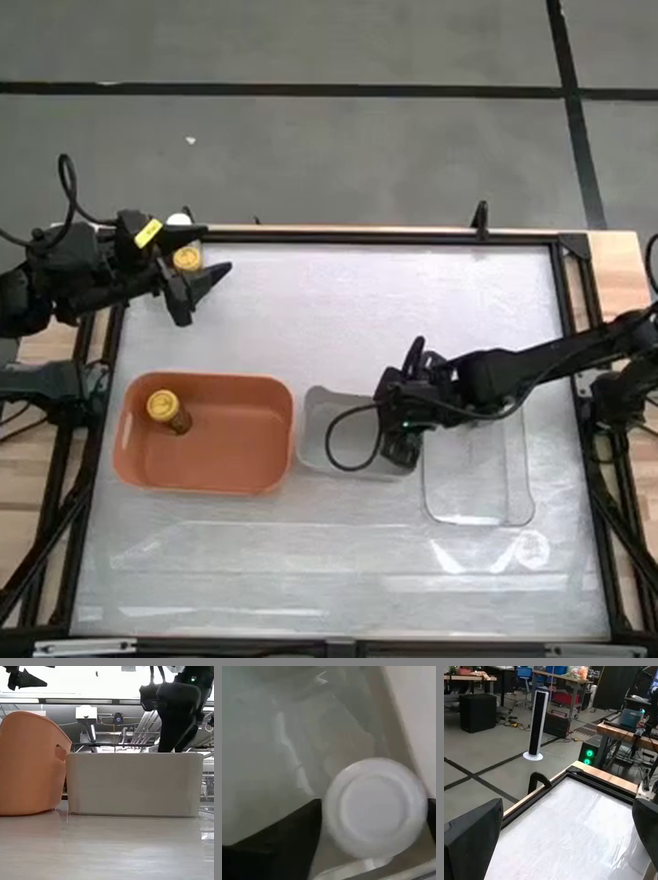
Prompt: Left/right offset of the white-lidded jar at [373, 807] with respect to the end effector?
Response: left by 0.002 meters

